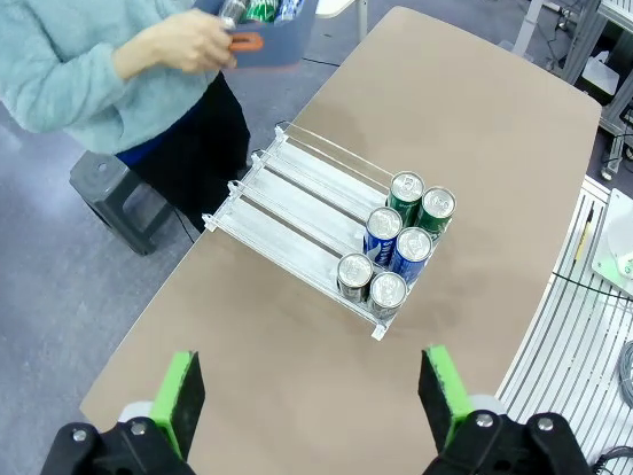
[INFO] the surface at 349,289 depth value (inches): 23.4
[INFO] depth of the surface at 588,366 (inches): 28.6
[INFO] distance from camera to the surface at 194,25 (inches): 21.2
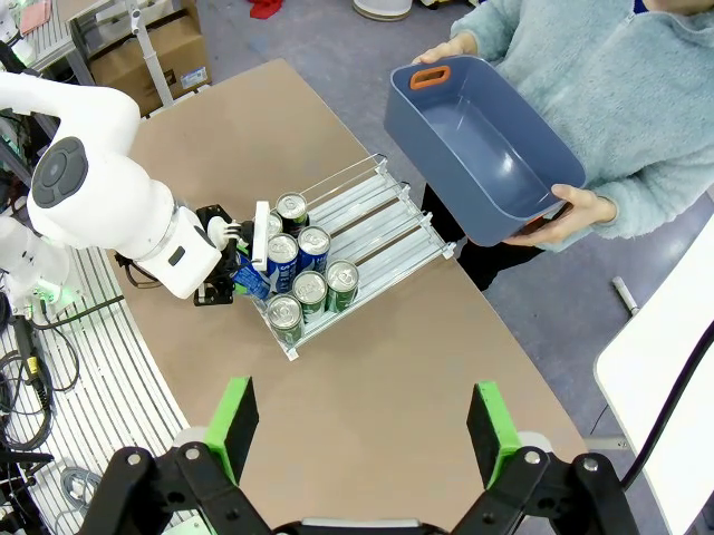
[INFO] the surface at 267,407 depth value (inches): 26.1
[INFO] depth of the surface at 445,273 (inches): 30.4
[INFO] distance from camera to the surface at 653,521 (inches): 56.2
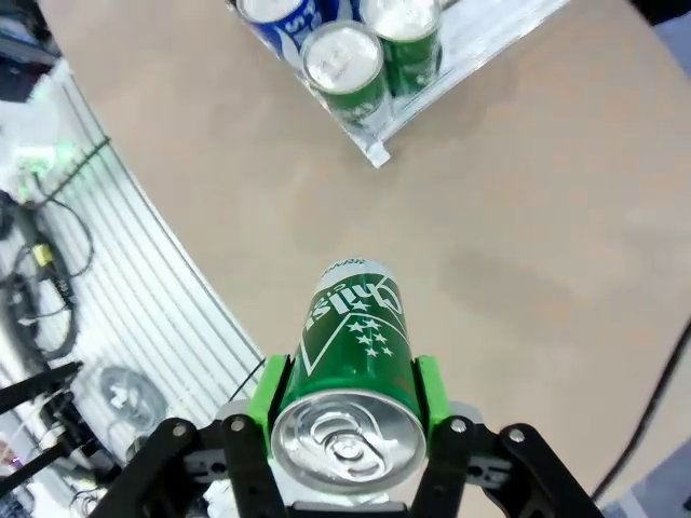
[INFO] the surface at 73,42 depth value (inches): 16.3
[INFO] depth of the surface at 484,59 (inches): 12.8
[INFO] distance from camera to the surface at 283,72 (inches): 14.5
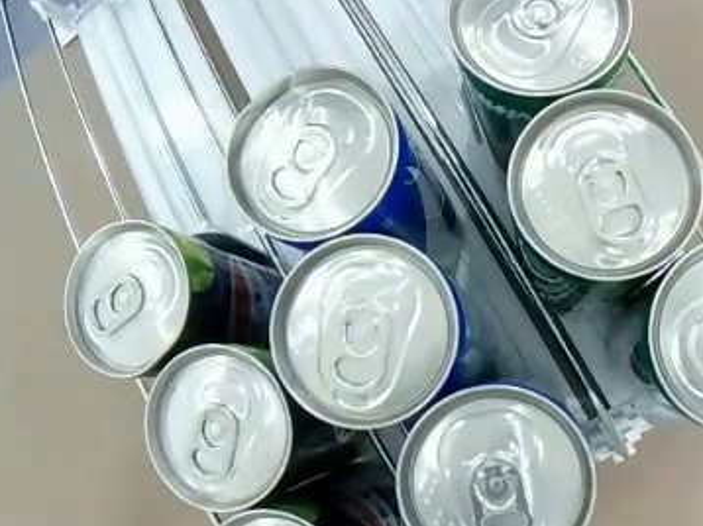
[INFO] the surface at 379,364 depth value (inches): 7.2
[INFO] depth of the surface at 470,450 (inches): 6.8
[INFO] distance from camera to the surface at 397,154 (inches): 7.6
